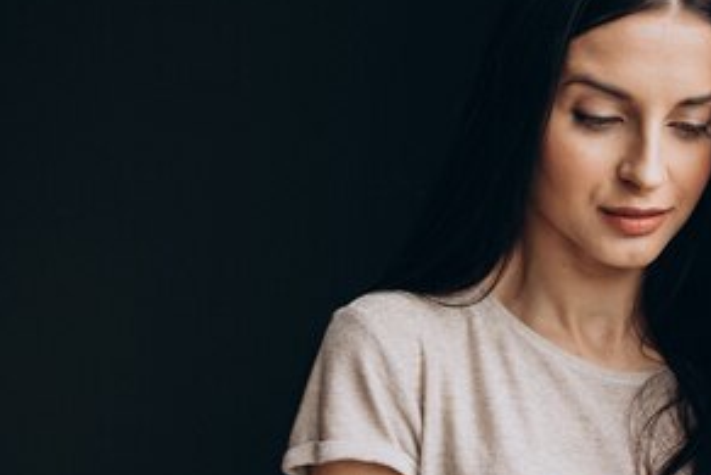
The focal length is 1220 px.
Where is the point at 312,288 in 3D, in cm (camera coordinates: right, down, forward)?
(-5, 6, 154)

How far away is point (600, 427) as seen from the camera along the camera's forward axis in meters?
1.09

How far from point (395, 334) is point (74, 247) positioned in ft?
2.12

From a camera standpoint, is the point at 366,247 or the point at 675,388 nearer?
the point at 675,388

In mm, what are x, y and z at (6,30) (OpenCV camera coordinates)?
(-455, -268, 1629)

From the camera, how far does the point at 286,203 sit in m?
1.54

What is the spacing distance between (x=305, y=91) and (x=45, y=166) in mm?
363

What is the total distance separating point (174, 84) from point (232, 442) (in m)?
0.46

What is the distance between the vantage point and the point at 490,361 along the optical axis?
3.64 feet

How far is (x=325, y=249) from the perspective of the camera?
1.53m

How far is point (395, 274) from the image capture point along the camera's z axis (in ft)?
3.84

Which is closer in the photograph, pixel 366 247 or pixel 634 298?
pixel 634 298

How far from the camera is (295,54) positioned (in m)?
1.53

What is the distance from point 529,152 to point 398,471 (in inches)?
11.8

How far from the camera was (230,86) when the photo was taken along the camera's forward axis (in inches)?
61.2

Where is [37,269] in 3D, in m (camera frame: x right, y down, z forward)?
(-0.42, 0.04, 1.62)

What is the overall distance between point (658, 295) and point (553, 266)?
118mm

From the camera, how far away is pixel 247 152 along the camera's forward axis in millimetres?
1546

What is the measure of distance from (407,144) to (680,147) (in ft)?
1.77

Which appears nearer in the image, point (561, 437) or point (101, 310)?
point (561, 437)

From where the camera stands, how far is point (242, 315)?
1551mm
